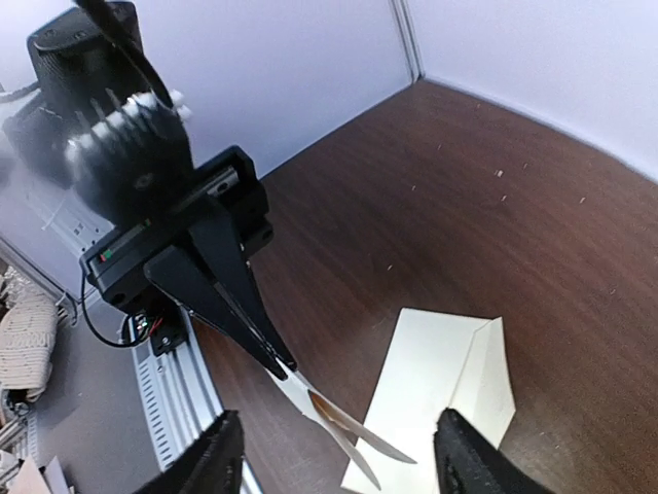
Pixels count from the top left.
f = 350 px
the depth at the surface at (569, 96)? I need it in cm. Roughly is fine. Roughly 49 cm.
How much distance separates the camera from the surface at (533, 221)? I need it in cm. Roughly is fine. Roughly 43 cm.
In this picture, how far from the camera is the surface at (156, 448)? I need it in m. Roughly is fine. Roughly 0.38 m.
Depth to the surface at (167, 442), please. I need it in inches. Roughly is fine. Roughly 15 in.
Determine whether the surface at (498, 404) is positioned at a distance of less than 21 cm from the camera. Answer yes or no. No.
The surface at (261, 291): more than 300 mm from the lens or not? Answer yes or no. Yes.
